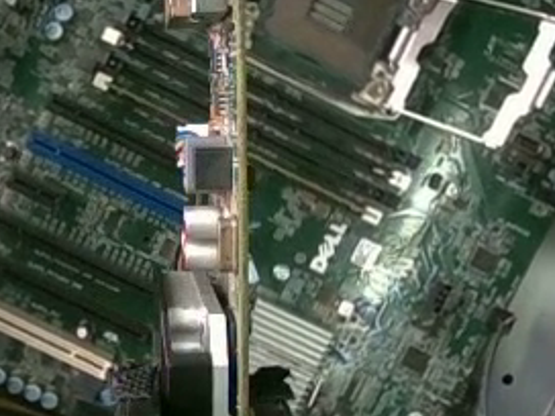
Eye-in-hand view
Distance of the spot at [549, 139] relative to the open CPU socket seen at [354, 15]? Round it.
Just about 0.11 meters.

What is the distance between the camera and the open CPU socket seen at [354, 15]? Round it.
I'd say 0.38 meters.

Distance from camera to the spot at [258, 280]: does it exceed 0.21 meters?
yep

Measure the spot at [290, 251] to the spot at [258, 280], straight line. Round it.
About 0.02 meters, straight-line.

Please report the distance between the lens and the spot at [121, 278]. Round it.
0.38 meters from the camera.

